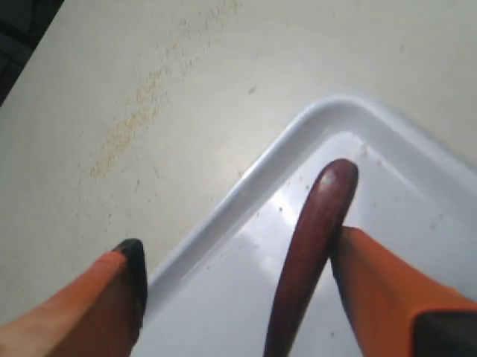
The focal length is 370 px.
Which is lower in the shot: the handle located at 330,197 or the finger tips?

The finger tips.

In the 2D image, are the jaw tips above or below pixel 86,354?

Above.

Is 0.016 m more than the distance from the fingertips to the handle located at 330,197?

No.

